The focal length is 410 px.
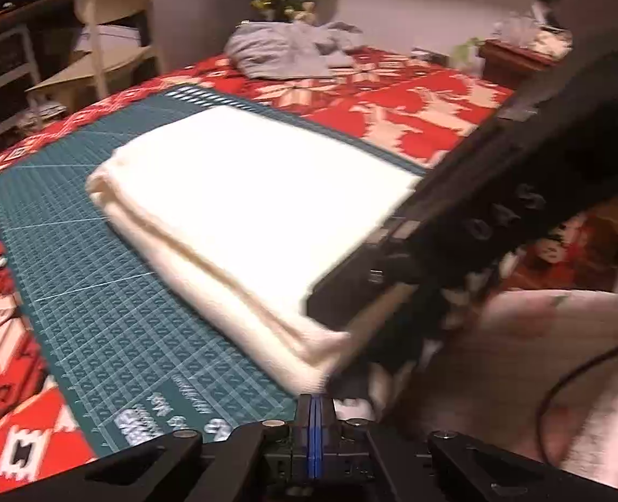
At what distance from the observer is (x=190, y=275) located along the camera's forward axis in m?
0.195

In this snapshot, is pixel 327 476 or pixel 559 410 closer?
pixel 327 476

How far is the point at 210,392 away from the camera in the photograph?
174 millimetres

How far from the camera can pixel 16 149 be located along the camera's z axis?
17.01 inches

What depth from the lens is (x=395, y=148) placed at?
347mm

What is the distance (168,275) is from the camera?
0.680 feet

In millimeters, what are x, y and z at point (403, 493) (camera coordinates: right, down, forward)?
(17, 44, 63)

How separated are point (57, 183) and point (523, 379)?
1.375 ft

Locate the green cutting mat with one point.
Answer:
(114, 311)

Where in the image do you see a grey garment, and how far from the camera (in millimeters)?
(291, 48), 508 millimeters

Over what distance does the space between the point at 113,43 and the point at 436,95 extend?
1451 mm

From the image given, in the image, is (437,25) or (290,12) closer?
(437,25)

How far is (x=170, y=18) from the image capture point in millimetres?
1430

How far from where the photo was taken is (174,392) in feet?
0.570

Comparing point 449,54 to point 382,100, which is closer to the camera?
point 382,100

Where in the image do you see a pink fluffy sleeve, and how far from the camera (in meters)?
(617, 392), 0.148 meters

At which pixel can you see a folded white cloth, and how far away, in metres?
[254,202], 0.215 metres

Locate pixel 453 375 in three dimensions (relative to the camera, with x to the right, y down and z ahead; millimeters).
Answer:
(84, 70, 215)

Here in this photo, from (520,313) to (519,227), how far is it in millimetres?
196

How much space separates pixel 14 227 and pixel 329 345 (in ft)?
0.992

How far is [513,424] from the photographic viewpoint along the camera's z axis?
0.597ft
